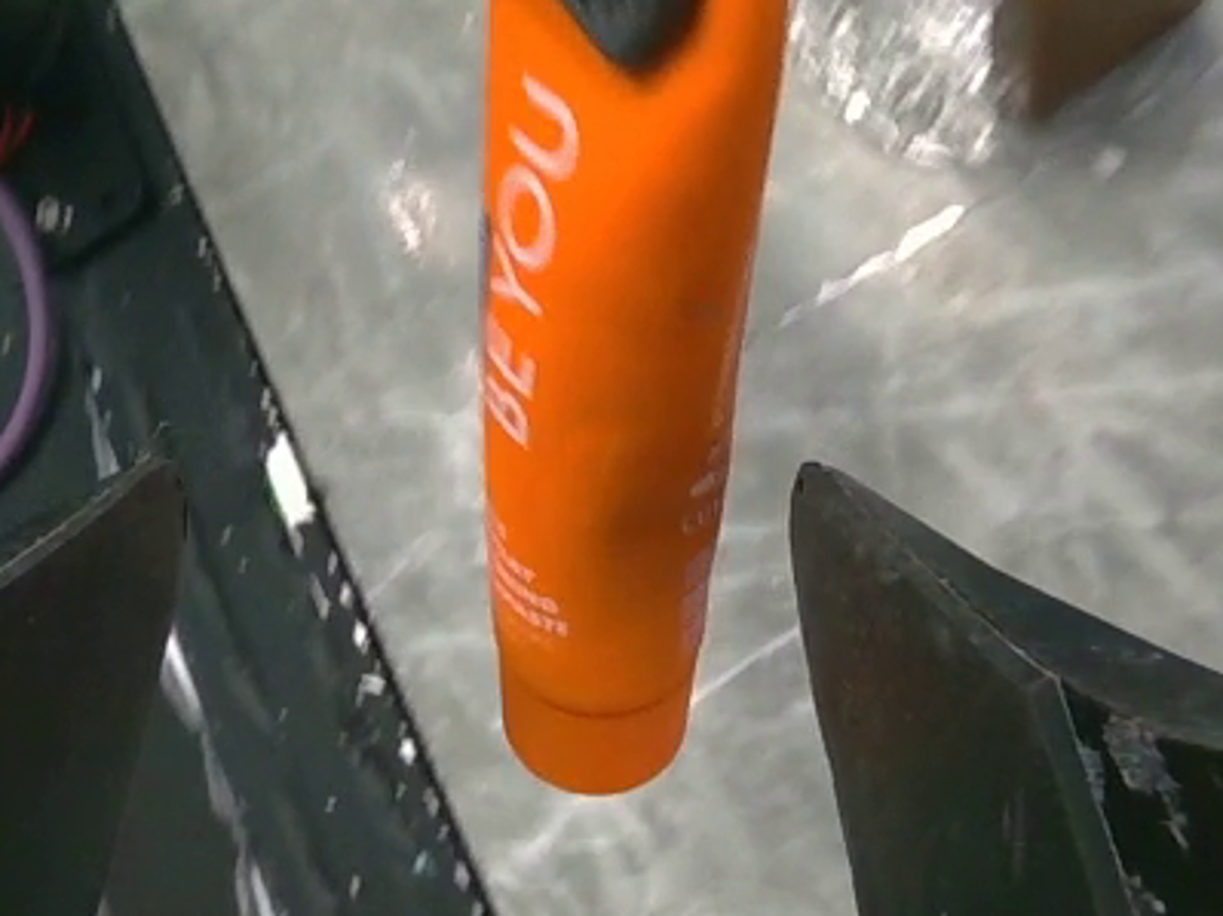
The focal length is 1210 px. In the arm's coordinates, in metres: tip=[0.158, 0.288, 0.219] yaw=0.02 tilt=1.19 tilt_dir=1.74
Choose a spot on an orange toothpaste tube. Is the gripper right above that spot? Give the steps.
Orange toothpaste tube: at (620, 182)
Where the gripper would land: (481, 494)
Error right in the image: about 0.030 m
Error up in the image: about 0.021 m
Image right, in the arm's axes = (cos(yaw), sin(yaw)) = (cos(0.02), sin(0.02)) = (1.000, 0.020)
Image up, in the arm's axes = (-sin(yaw), cos(yaw)) = (-0.020, 1.000)
Move = error right * image right + error up * image up = 0.030 * (1.000, 0.020) + 0.021 * (-0.020, 1.000) = (0.030, 0.022) m
Target = tip + move = (0.158, 0.288) + (0.030, 0.022) = (0.188, 0.310) m
Distance to move = sqrt(0.030^2 + 0.022^2) = 0.037 m
Lined up (within 0.02 m)? 0.037 >= 0.02, so no
